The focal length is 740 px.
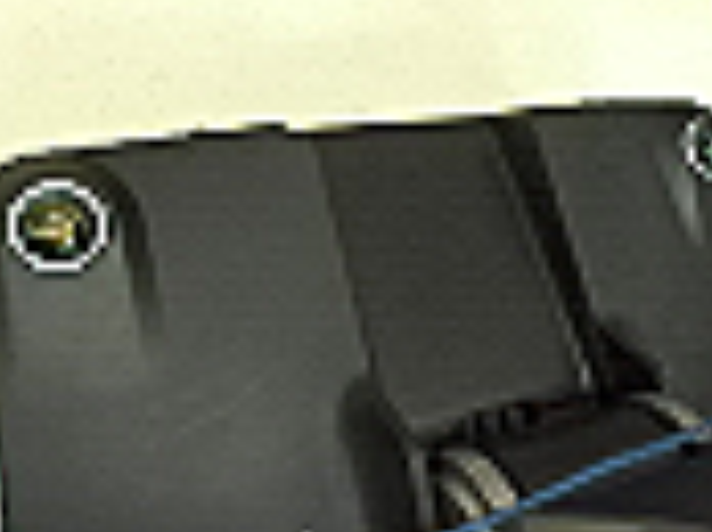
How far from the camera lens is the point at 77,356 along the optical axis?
0.447 meters

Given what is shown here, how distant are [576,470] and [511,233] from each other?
233 mm

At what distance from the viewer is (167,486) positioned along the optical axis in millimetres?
444

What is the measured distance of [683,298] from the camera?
1.967 ft

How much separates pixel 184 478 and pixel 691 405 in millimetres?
385

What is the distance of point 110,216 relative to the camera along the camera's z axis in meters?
0.468

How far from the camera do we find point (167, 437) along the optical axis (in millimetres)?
451

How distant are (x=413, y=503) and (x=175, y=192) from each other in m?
0.246

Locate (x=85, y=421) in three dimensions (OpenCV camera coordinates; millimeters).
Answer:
(-154, 89, 441)

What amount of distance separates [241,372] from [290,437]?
0.051 m

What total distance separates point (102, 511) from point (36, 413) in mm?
66

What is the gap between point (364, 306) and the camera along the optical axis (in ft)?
1.761

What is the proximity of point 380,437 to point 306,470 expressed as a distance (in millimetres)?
50

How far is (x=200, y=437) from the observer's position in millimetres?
454

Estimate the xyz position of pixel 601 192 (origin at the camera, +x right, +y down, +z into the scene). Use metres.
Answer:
(0.203, -0.061, 0.599)

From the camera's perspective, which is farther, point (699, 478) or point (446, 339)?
point (446, 339)

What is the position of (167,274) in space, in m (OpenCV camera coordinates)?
(-0.116, 0.005, 0.473)

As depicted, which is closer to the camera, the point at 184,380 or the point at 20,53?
the point at 184,380

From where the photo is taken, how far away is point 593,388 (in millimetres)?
562

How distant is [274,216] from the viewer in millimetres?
502

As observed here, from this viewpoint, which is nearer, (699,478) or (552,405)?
(699,478)
